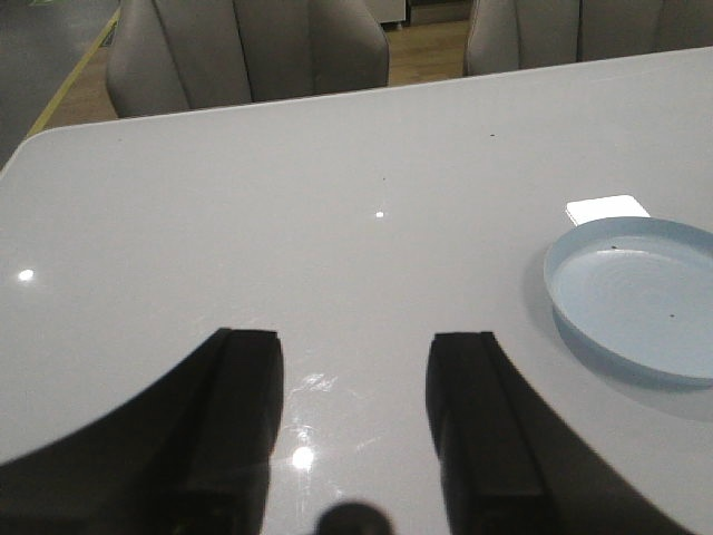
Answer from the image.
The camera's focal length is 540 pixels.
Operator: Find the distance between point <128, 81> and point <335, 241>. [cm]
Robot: Approximately 57.8 centimetres.
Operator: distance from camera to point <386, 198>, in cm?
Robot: Approximately 60.2 centimetres.
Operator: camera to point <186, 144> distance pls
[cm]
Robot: Approximately 73.2 centimetres.
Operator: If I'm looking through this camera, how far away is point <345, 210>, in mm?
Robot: Approximately 590 millimetres.
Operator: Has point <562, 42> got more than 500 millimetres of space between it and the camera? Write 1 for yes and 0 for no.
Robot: 1
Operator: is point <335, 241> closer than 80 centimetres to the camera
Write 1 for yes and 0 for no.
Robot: 1
